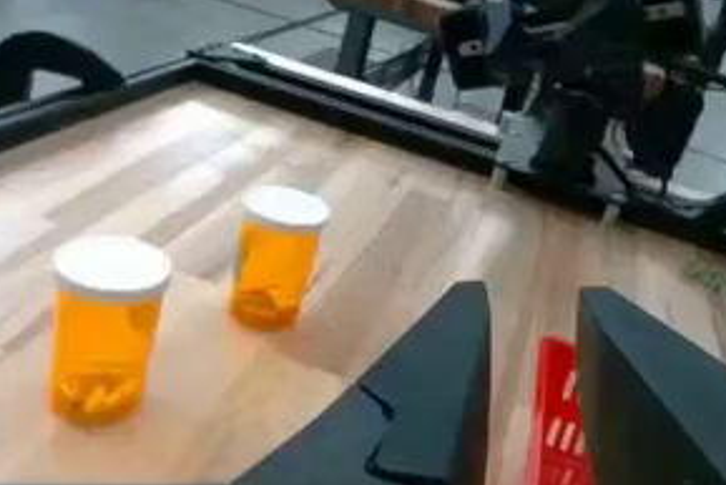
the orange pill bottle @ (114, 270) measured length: 7.5 cm.
